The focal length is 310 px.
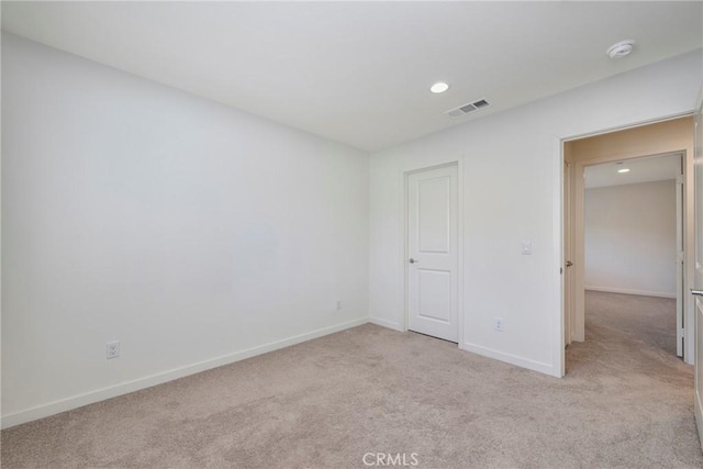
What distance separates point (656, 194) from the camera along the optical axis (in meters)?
6.35

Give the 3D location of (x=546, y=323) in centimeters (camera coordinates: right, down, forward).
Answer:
(172, 79, 272)

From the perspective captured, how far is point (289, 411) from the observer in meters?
2.12

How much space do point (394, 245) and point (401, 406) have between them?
7.16ft

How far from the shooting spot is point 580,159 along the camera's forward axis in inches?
142

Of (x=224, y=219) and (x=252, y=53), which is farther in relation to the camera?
(x=224, y=219)

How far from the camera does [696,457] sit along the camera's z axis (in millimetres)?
1646

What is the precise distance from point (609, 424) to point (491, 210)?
1.87m

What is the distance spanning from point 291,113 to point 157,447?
9.23 feet

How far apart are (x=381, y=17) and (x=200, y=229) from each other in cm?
217

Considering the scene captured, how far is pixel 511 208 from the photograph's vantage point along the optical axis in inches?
117

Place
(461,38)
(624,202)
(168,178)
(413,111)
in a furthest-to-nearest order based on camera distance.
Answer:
(624,202)
(413,111)
(168,178)
(461,38)

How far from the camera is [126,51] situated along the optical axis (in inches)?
82.5

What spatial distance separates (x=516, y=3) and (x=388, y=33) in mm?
707

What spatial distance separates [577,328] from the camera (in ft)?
11.7

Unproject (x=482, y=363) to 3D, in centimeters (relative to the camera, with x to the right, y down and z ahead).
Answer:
(125, 123, 294)

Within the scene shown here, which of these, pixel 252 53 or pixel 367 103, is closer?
pixel 252 53

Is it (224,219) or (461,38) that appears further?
(224,219)

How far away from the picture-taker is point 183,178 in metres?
2.65

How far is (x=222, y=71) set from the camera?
2.35m

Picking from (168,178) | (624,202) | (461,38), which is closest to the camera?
(461,38)

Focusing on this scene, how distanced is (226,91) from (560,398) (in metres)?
3.59

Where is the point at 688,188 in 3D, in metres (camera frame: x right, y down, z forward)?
(3.19, -0.44, 2.92)
